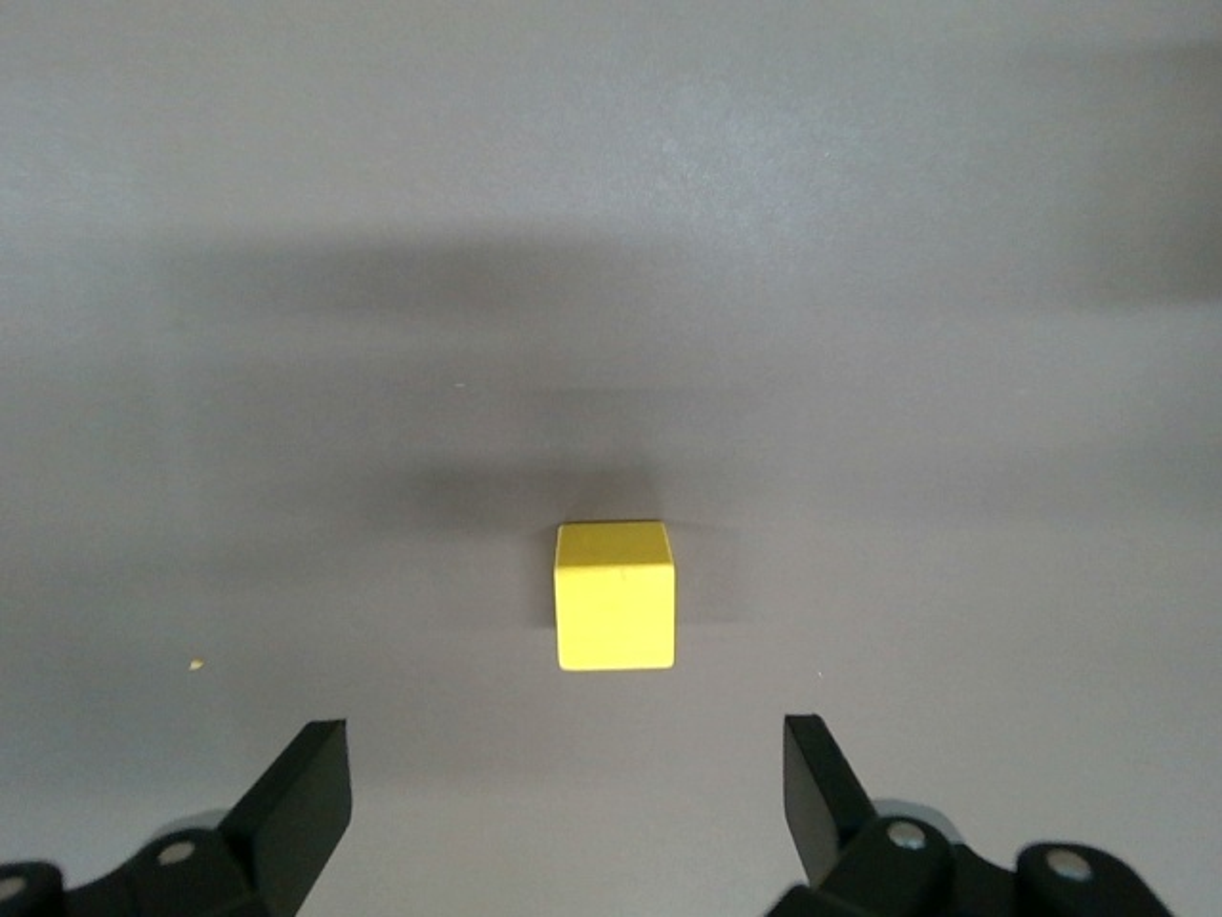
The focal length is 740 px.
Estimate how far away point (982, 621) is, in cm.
36.9
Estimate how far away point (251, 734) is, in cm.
38.0
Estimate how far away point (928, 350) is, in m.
0.327
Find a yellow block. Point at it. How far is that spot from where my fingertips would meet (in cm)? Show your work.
Where the fingertips would meet: at (567, 730), depth ≈ 16.4 cm
Yellow block: at (615, 598), depth ≈ 30.8 cm
Forward = object depth - fingertip depth = 30.8 - 16.4 = 14.4 cm
Right of the fingertips ≈ 1.1 cm
Down from the fingertips ≈ -0.2 cm
Straight-line distance = √(forward² + right² + down²) = √(14.4² + 1.1² + (-0.2)²) = 14.4 cm
